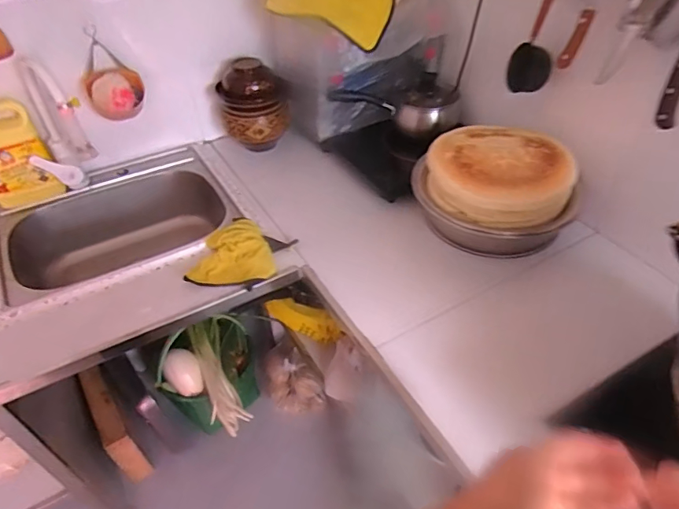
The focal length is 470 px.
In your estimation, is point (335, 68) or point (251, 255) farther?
point (335, 68)

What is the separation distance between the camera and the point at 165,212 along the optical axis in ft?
4.230

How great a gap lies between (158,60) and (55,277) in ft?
1.904

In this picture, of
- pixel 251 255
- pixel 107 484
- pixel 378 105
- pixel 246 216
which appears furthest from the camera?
pixel 107 484

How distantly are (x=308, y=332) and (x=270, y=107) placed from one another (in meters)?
0.581

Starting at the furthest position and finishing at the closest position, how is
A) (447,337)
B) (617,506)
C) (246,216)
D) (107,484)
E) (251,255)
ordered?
(107,484), (246,216), (251,255), (447,337), (617,506)

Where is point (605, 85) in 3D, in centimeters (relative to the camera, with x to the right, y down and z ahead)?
(48.8, -30.9, 86.5)

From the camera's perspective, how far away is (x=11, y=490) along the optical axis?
1.035m

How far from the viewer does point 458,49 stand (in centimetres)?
117.9

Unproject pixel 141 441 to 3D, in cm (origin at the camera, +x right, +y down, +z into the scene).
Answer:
(-57.7, 54.7, 136.1)

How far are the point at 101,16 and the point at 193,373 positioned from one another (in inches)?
35.56

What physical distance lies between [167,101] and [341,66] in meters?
0.471

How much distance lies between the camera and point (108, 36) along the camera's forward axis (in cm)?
107.8

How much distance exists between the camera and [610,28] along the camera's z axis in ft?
2.661

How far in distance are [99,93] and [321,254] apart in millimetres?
597

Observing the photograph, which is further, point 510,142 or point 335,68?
point 335,68

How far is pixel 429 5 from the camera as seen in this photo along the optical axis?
42.99 inches

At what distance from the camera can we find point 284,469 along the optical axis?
144.0 centimetres

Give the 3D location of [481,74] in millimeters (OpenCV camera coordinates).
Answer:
(328, -415, 1102)

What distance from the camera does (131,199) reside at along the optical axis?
1232mm

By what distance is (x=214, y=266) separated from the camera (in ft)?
3.107

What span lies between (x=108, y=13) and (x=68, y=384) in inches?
35.97

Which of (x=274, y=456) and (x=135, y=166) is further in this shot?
(x=274, y=456)
